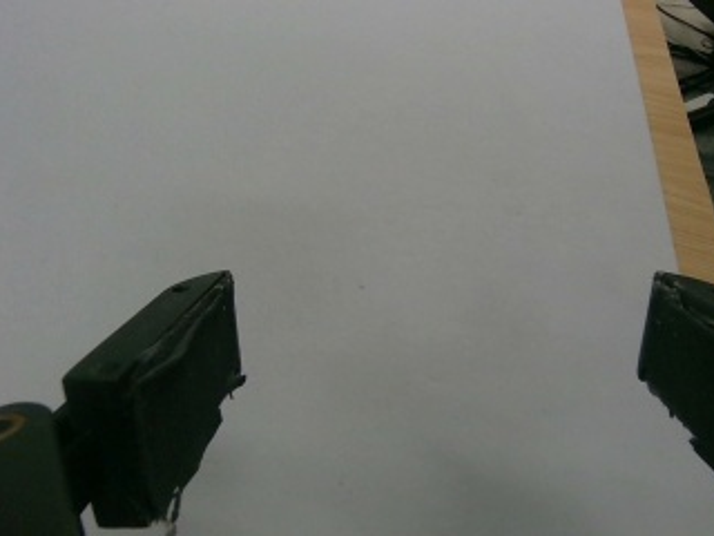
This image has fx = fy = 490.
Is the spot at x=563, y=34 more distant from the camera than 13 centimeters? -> Yep
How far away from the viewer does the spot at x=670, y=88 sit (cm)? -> Approximately 27.6 centimeters
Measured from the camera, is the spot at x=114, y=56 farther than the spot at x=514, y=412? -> Yep
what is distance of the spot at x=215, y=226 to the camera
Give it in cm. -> Approximately 17.2 centimeters
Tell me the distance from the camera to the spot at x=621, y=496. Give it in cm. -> Approximately 13.1 centimeters
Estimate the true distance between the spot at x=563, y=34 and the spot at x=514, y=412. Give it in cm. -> Approximately 23.5 centimeters
